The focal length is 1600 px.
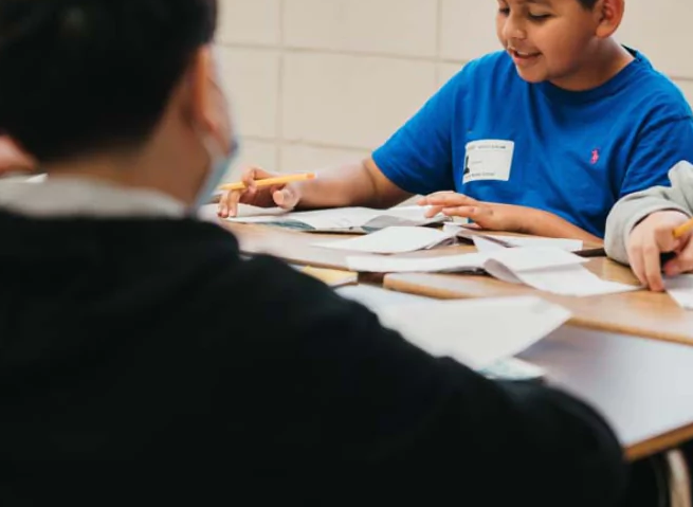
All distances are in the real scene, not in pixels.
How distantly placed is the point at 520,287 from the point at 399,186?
37.2 inches

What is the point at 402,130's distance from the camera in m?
3.13

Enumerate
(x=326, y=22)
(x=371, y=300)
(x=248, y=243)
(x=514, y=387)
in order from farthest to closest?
(x=326, y=22), (x=248, y=243), (x=371, y=300), (x=514, y=387)

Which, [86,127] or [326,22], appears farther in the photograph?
[326,22]

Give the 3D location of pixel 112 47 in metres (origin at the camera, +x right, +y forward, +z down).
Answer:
(-0.18, 1.21, -0.16)

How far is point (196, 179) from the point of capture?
4.34 ft

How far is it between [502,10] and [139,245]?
5.68 ft

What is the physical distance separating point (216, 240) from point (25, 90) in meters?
0.19

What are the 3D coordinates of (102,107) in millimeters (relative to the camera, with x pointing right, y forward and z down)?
(-188, 1235, -113)

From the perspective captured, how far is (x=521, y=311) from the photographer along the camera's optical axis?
185 cm

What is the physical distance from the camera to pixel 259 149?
4.90 metres

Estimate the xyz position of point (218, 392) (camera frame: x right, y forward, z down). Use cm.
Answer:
(-10, 120, 10)

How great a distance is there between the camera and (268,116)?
4856mm

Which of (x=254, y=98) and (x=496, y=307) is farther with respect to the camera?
(x=254, y=98)

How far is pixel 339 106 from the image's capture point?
4.71 metres

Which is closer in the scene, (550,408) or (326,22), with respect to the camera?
(550,408)

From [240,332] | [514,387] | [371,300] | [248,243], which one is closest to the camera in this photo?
[240,332]

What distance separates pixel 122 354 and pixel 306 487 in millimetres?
172

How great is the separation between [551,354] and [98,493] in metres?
0.75

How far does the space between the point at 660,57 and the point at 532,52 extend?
1371 mm

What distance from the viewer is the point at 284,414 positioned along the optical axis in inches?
47.8

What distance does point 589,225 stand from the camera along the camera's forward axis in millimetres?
2820

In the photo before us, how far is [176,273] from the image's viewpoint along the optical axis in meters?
1.21
